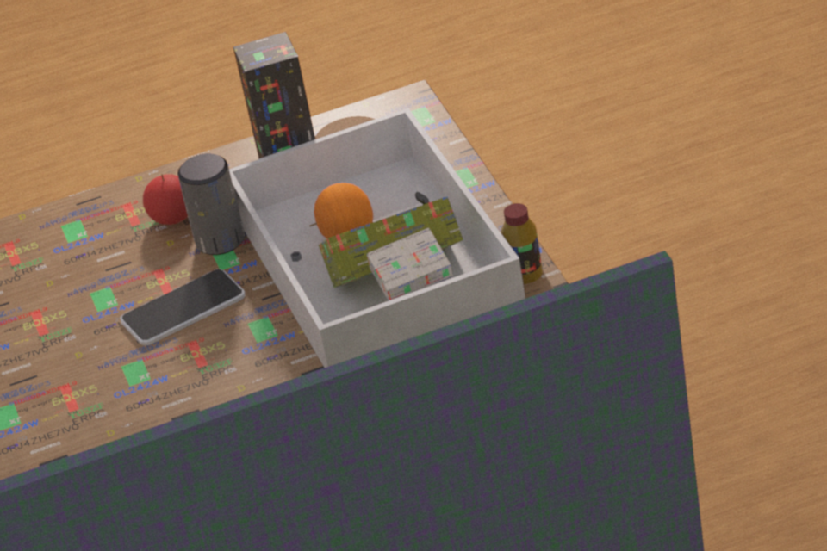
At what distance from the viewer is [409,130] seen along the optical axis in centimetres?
334.7

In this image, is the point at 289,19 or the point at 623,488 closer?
the point at 623,488

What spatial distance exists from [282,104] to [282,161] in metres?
0.076

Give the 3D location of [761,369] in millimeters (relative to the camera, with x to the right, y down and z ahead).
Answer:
(557, 151, 4027)

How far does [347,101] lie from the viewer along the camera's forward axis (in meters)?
4.815

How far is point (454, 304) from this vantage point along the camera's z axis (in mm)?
3052

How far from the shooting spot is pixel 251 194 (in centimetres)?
331.7

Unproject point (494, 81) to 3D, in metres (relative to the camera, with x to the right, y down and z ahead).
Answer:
(0.154, -0.371, 4.794)

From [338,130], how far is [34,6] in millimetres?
1984

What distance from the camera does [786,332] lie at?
4089mm

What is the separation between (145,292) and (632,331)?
0.773 m

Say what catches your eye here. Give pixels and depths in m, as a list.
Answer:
- box (382, 233): 3.112 m
- bottle (523, 241): 3.090 m

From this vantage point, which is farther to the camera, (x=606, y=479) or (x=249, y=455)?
(x=606, y=479)

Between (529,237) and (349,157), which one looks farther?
(349,157)

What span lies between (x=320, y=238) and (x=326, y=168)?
0.119 metres

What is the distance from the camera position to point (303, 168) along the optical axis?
3325 millimetres

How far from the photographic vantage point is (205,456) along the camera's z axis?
2622mm

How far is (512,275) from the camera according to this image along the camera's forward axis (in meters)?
3.061
